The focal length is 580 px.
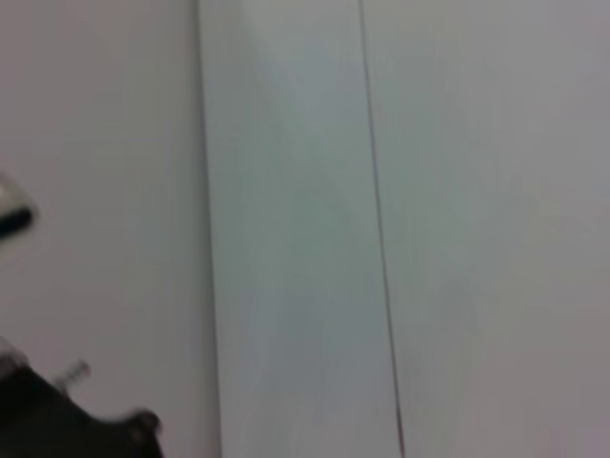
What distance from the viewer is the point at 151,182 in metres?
0.93

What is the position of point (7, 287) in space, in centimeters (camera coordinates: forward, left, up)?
(78.3, 40.9, -7.6)

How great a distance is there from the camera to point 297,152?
30.94 inches

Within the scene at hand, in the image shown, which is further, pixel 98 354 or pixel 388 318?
pixel 98 354

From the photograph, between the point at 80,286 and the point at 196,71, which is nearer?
the point at 80,286

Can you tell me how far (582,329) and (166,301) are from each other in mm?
634

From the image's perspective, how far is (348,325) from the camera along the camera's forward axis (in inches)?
27.59

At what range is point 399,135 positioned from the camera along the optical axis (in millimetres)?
643

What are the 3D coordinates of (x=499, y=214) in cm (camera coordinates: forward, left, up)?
(54.4, -17.7, 1.6)

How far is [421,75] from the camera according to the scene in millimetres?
621

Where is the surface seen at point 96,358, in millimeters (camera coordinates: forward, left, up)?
(843, 311, -184)

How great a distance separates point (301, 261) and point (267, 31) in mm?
346

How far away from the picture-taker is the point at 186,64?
995 millimetres

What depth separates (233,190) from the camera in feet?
3.00

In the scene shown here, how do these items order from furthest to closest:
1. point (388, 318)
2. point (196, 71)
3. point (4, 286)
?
1. point (196, 71)
2. point (4, 286)
3. point (388, 318)

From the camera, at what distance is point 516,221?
20.94 inches

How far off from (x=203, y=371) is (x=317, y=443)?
278 millimetres

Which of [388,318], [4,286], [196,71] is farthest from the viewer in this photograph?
[196,71]

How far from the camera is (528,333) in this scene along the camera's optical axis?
52.0cm

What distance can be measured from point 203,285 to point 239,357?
14.8 centimetres

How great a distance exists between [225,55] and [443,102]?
1.512ft

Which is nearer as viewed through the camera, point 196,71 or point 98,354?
point 98,354

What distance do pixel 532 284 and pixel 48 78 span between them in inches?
28.38
